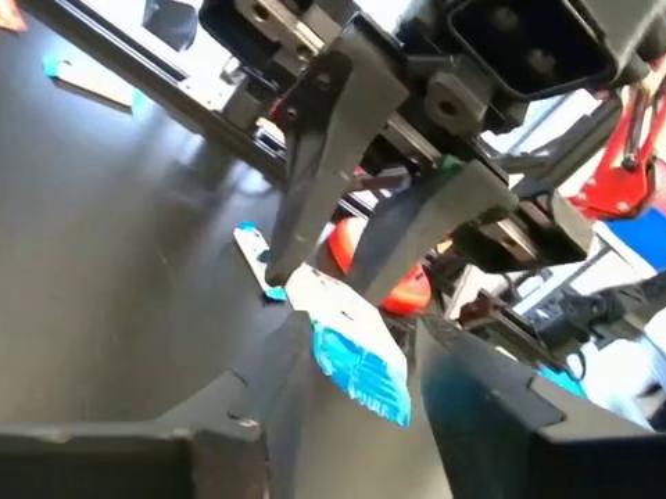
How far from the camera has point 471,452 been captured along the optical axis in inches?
3.04

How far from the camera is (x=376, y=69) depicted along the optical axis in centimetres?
15.2

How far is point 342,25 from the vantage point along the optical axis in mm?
170

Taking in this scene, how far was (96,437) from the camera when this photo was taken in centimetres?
3.4

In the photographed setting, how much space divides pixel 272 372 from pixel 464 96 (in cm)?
13.0

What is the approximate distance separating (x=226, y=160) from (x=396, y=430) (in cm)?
34.5

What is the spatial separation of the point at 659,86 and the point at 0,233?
0.478 m

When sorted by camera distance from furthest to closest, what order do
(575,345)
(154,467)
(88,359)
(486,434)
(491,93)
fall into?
(575,345) → (88,359) → (491,93) → (486,434) → (154,467)

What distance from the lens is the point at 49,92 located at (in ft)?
1.287

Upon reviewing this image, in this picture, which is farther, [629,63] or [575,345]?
[575,345]

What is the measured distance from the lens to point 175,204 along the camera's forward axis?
396mm

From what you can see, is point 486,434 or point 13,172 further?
point 13,172

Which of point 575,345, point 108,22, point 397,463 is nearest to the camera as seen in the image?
point 397,463

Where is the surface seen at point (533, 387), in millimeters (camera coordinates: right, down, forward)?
(30, 21, 68)

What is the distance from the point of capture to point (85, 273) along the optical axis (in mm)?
280

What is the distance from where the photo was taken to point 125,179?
376mm

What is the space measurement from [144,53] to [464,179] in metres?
0.548

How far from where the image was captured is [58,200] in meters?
0.310

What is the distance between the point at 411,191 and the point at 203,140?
15.43 inches

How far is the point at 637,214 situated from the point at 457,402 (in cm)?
33.5

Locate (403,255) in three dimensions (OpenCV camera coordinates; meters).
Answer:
(0.026, 0.002, 0.168)

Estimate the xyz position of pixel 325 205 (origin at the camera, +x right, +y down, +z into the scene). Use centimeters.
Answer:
(-0.3, -1.5, 15.3)

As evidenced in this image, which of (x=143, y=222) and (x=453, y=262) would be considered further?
(x=453, y=262)
